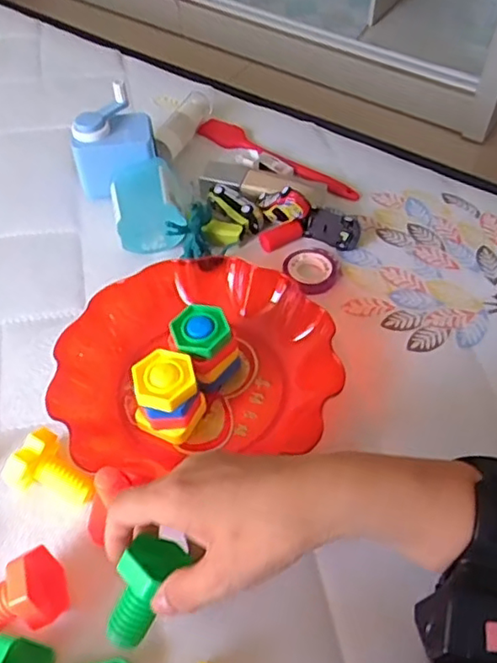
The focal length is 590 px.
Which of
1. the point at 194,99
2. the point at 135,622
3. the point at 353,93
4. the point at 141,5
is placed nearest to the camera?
the point at 135,622

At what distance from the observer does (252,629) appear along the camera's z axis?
363 mm

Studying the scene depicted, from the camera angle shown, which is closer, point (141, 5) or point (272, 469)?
point (272, 469)

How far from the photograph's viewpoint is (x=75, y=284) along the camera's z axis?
21.02 inches

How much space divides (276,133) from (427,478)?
1.658ft

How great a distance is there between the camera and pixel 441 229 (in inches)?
22.24

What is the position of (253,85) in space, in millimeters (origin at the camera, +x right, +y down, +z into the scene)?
(15, -635, 1530)

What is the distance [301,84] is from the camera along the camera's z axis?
56.41 inches

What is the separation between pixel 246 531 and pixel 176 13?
59.42 inches

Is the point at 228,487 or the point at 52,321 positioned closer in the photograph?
the point at 228,487

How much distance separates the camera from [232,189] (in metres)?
0.576

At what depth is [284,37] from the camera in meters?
1.377

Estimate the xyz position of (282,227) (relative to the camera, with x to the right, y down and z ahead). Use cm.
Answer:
(3.3, -9.9, 56.4)

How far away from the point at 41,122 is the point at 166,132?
0.520 feet

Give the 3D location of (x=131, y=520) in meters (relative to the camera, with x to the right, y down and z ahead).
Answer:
(-0.059, 0.097, 0.308)

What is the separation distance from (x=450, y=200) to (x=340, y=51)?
2.922 ft

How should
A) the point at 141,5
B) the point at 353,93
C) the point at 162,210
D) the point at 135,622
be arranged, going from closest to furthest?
the point at 135,622
the point at 162,210
the point at 353,93
the point at 141,5

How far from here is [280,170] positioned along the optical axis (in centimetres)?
61.2

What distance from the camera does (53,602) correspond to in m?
0.374

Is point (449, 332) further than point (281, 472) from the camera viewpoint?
Yes

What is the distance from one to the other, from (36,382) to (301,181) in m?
0.307

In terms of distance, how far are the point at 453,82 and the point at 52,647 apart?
4.175ft

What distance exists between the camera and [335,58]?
1344 mm
